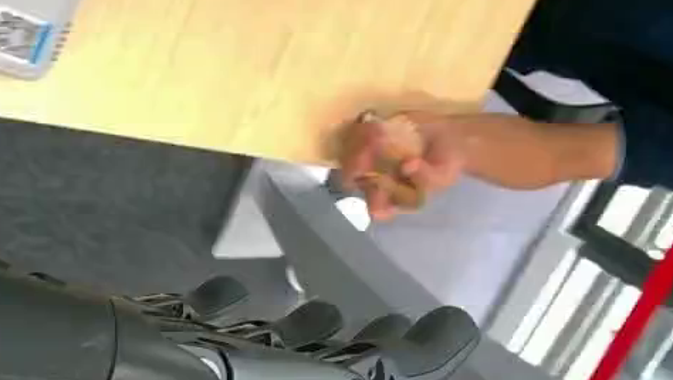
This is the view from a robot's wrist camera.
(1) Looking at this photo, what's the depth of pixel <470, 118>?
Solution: 62.0cm
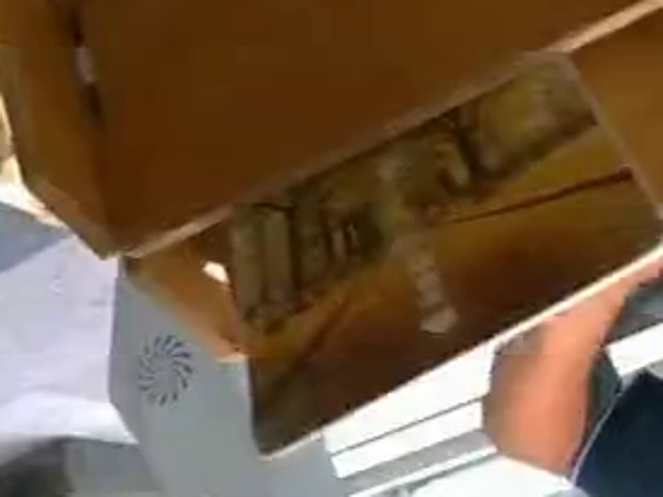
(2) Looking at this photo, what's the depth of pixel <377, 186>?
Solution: 14.8cm
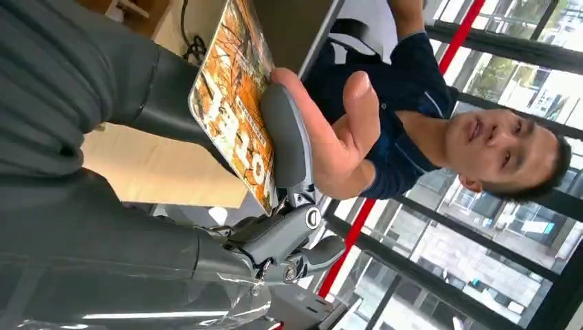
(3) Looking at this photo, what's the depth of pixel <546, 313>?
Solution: 250.8cm
